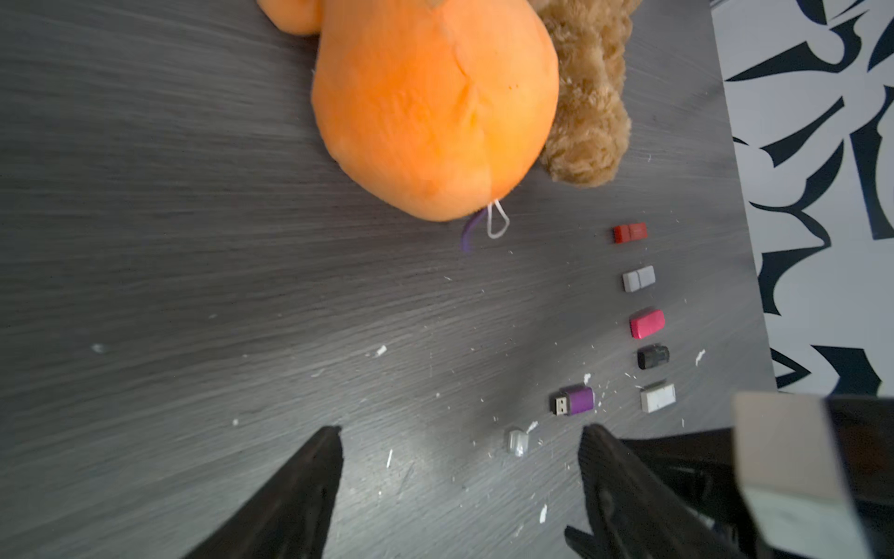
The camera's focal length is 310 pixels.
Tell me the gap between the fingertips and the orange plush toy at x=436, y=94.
11.6 centimetres
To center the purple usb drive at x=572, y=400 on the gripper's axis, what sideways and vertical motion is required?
9.5 centimetres to the right, then 11.5 centimetres down
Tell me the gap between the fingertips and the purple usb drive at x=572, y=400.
19.0 centimetres
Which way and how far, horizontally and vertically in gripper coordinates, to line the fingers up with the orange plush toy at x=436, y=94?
0.8 centimetres to the left, then 9.0 centimetres up
